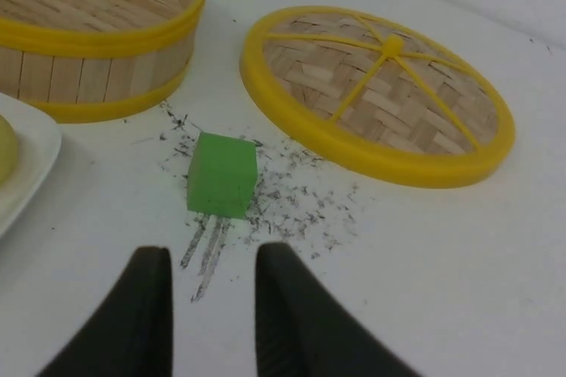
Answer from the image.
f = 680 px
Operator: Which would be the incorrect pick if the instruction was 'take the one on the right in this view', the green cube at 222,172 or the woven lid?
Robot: the green cube
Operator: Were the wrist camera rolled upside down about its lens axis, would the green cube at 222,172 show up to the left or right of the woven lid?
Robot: right
